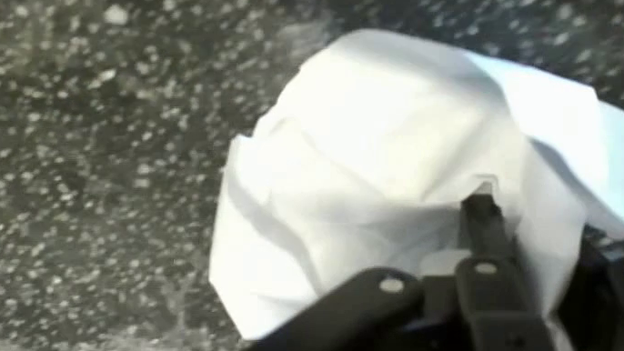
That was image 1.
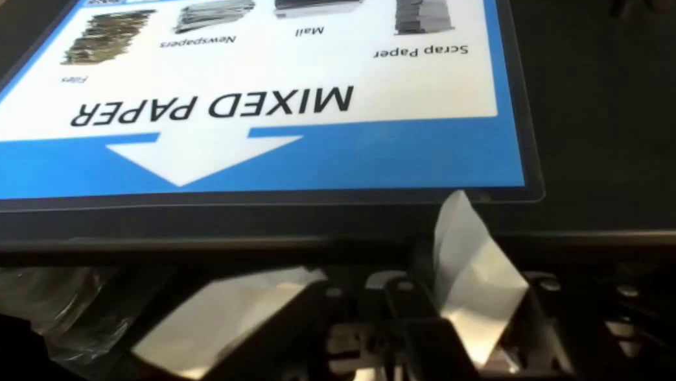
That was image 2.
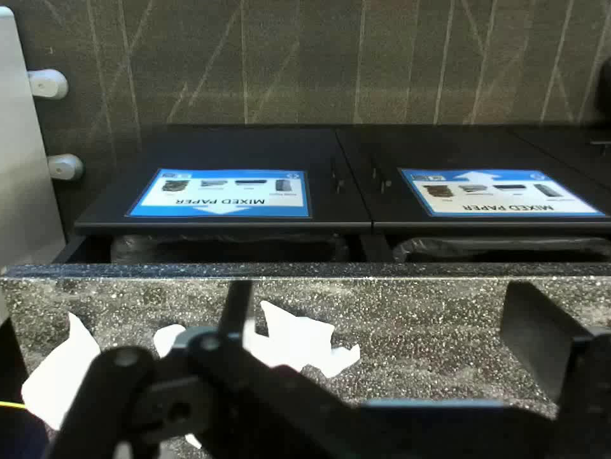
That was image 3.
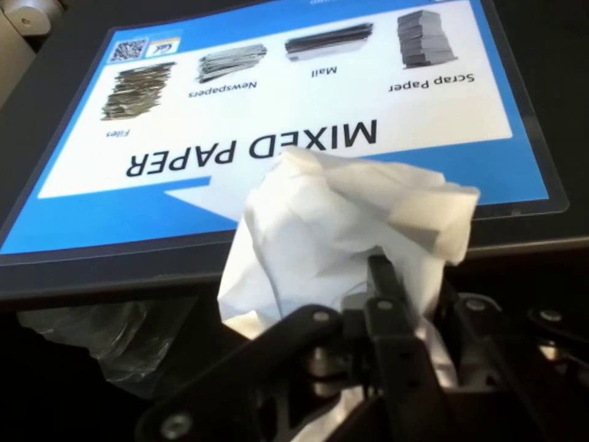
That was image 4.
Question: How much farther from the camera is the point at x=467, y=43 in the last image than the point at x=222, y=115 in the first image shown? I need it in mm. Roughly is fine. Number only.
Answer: 90

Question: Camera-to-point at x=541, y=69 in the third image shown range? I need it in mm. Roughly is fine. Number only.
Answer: 1237

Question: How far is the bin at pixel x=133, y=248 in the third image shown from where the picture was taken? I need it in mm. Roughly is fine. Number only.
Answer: 740

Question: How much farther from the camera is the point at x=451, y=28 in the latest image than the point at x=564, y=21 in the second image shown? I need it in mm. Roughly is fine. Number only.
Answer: 40

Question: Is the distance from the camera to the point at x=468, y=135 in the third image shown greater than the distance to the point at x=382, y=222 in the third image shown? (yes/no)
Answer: Yes.

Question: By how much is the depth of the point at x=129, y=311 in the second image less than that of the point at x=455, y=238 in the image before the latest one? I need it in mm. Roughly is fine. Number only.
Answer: 335

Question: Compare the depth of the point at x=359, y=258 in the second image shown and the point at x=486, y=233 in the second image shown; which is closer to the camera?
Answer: point at x=486, y=233 in the second image shown

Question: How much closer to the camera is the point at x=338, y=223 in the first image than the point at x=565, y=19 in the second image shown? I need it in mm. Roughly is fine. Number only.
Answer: 72

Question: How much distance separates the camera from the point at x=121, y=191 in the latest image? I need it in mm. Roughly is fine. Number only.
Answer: 258

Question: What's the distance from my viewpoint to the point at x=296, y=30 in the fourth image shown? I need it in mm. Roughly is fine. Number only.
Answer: 316

